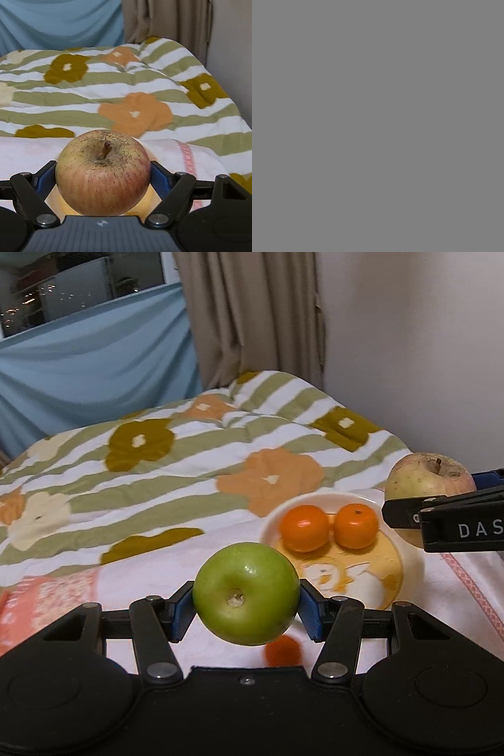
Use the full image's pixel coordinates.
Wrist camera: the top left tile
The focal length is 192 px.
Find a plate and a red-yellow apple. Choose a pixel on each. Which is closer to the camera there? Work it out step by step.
Plate: pixel (54, 204), depth: about 27.0 cm
Red-yellow apple: pixel (103, 172), depth: about 10.8 cm
Comparison: 10.8 < 27.0
Answer: red-yellow apple
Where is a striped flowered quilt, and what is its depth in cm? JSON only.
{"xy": [73, 94], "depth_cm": 83.5}
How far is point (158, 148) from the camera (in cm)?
36.3
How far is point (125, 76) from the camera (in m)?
0.847
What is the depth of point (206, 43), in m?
1.167
